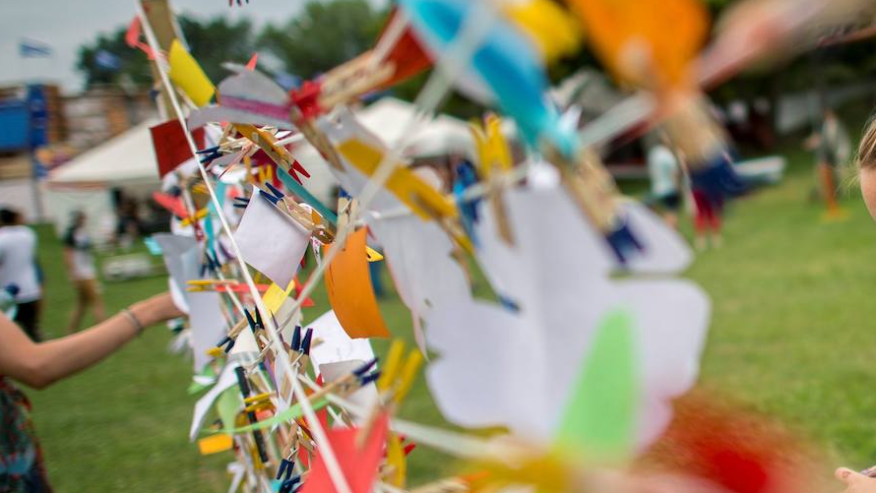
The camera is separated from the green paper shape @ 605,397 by 470 mm.
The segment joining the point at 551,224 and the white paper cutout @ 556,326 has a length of 46 mm.
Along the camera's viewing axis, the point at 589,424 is 472 mm out.
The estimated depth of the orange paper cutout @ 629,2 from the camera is 439 mm.
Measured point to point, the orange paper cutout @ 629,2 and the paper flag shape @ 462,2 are 74 mm apart.
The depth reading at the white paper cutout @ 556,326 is 485 mm.
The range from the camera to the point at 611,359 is 470 mm.
